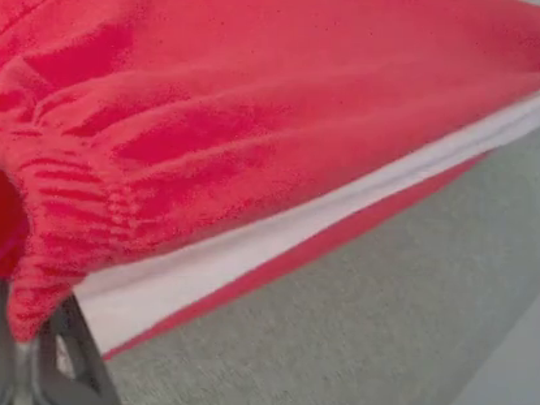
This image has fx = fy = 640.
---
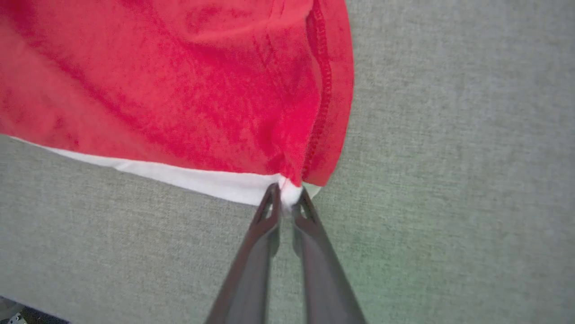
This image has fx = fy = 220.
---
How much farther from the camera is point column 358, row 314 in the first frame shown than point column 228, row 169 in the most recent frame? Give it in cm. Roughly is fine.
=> 14
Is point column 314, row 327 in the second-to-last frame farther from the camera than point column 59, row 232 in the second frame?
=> Yes
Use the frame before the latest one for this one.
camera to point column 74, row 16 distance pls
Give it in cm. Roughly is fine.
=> 21
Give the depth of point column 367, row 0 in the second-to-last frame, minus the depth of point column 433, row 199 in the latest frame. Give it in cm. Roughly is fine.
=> 21
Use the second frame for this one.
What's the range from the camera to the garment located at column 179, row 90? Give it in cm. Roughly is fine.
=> 11
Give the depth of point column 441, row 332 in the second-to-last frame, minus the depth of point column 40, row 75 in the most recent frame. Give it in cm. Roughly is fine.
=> 16
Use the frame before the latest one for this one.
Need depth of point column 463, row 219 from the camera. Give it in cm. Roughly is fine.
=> 32
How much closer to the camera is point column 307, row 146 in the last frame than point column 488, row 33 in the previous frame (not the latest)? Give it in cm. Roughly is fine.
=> 23
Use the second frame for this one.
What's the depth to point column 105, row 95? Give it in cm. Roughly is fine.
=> 11
